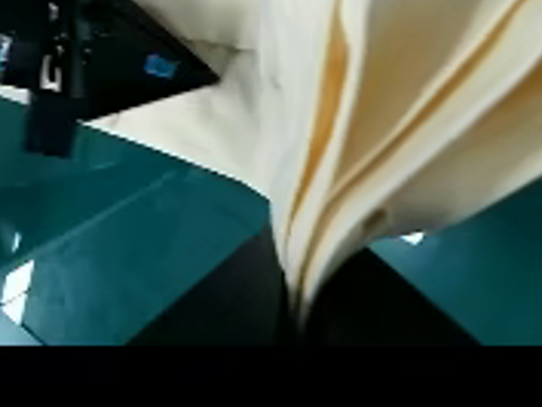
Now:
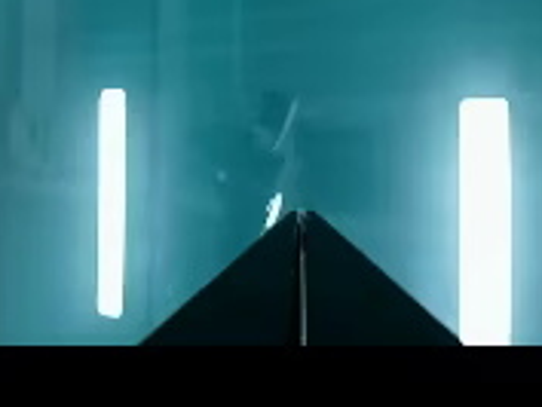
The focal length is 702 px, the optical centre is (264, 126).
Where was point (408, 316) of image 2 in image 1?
on the gripper
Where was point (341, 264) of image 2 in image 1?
on the gripper
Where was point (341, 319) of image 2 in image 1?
on the gripper
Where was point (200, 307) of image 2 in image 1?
on the gripper
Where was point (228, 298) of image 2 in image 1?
on the gripper
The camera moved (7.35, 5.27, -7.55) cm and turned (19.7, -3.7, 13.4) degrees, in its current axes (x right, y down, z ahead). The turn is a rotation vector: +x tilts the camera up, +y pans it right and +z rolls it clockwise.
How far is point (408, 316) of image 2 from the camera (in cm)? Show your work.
In image 1: it moves with the camera, so can't triangulate
Depth ≈ 11.5 cm
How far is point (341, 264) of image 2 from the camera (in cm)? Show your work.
In image 1: it moves with the camera, so can't triangulate
Depth ≈ 13.7 cm
